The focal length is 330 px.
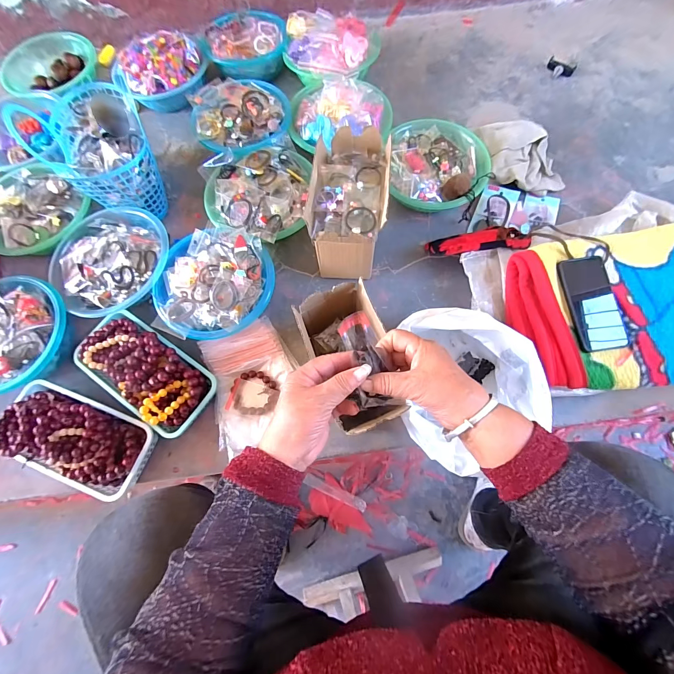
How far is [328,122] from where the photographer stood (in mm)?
711

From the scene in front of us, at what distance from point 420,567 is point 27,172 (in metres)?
1.19

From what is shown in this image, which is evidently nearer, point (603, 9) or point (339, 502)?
point (339, 502)

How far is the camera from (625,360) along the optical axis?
0.55 metres

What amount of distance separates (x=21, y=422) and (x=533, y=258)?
0.91 meters

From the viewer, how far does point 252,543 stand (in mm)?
267

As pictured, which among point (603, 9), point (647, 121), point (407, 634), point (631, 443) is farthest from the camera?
point (603, 9)

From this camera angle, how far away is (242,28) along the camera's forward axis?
0.84 metres

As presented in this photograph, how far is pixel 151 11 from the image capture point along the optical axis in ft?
2.89

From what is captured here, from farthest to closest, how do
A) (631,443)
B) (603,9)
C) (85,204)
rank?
1. (603,9)
2. (631,443)
3. (85,204)

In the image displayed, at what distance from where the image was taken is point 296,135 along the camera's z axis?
733mm

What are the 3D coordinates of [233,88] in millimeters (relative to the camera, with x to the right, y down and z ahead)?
(-238, -570, 748)

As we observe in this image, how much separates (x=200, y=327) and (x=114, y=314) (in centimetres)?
17.2

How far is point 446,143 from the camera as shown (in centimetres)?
72.3

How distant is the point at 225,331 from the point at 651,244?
784 mm

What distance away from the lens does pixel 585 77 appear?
0.88 meters

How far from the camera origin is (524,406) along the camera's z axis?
518 millimetres

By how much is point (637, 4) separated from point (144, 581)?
1788mm

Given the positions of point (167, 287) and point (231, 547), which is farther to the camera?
point (167, 287)

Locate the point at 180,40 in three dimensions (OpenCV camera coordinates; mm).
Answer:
(-385, -732, 803)

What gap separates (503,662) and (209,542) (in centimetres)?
22.3

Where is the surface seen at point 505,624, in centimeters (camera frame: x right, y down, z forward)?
(12.6, 21.5, 24.5)
